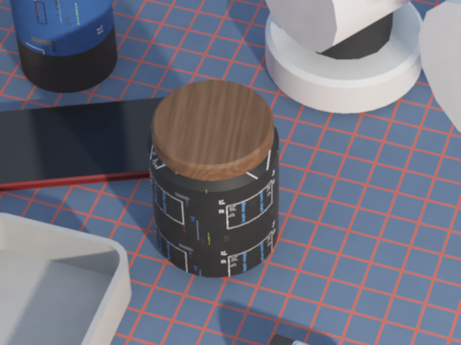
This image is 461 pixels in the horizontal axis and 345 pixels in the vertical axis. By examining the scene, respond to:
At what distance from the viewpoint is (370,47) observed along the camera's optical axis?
3.749ft

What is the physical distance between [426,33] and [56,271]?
1.175ft

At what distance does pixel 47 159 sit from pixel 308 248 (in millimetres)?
205

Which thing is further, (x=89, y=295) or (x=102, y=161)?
(x=102, y=161)

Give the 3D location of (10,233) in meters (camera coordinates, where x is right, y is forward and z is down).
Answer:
(-0.152, 1.059, 0.043)

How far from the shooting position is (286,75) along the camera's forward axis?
1.152 meters

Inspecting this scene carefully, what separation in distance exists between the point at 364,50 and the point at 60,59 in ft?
0.745

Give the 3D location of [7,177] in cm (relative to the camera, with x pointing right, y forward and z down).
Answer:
(-16.2, 111.2, 0.4)

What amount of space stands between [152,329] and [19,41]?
268mm

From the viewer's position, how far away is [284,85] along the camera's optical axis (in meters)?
1.161

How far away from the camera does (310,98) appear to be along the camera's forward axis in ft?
3.777

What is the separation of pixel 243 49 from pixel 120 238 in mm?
209

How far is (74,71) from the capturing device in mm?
1162

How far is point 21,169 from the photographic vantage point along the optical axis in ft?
3.664

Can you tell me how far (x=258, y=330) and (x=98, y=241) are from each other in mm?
124

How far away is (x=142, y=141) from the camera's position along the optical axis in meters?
1.132

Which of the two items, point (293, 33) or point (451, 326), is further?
point (293, 33)

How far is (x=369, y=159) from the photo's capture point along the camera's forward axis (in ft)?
3.696

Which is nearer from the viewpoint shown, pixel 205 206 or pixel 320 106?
pixel 205 206

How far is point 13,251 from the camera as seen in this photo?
1.073m

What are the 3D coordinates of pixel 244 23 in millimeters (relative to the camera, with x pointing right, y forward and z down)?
(11, 1226, -120)
